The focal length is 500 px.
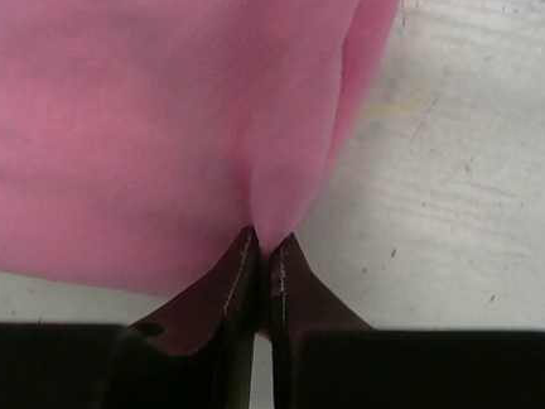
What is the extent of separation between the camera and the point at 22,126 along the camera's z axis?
0.140 metres

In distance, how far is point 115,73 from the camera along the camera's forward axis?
133mm

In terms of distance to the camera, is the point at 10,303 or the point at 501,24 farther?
the point at 10,303

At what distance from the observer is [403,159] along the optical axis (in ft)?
0.463

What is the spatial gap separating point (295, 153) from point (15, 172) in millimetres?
81

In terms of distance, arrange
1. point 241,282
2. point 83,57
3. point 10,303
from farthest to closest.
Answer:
point 10,303
point 83,57
point 241,282

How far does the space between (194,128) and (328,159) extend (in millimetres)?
39

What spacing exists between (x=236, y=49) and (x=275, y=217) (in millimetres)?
47

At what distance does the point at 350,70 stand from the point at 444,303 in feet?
0.259

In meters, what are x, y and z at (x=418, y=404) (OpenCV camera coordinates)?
(0.009, 0.013, 0.032)

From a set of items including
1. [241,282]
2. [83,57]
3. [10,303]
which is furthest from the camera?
[10,303]

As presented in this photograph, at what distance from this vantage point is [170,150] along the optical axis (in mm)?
140

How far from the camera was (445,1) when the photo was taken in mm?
126

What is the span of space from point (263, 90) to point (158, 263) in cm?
6.2

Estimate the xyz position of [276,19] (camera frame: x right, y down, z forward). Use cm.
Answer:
(0.1, -4.8, 12.5)

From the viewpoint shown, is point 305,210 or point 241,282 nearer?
point 241,282

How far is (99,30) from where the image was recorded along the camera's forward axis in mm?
129

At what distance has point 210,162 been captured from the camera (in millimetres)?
140

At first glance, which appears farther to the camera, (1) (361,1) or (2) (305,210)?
(2) (305,210)

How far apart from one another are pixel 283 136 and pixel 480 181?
5.9 cm

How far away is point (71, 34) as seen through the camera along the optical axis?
0.428 ft

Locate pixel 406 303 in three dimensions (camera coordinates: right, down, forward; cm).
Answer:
(4.3, 3.1, 15.6)

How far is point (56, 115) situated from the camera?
0.453 feet
